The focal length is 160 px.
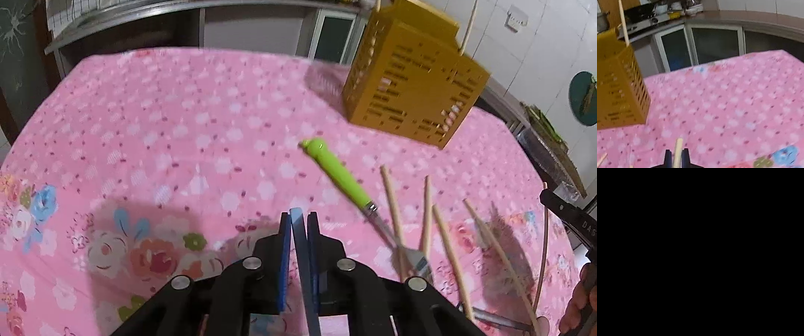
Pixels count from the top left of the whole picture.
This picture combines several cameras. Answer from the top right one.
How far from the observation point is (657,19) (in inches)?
47.04

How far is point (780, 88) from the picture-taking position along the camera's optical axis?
29.9 cm

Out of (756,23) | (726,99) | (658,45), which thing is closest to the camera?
(726,99)

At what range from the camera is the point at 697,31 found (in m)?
1.286

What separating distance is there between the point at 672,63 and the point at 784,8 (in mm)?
1155

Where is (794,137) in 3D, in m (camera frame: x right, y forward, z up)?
(0.143, 0.195, -0.070)

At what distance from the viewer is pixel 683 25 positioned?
1.310 meters

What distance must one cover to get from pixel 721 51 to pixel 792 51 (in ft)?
1.862

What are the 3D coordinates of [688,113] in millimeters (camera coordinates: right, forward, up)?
(-21, 268, -50)

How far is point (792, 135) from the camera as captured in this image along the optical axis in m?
0.199

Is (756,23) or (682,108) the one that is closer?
(682,108)

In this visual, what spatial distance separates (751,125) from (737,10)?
5.170ft

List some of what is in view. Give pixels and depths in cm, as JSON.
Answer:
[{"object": "yellow holder", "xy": [603, 95], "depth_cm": 22.4}]

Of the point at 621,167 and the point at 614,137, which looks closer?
the point at 621,167

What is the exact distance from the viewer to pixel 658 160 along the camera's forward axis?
7.53 inches

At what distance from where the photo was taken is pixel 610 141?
22.9cm

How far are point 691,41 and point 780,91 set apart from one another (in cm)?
117.7

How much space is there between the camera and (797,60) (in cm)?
40.1
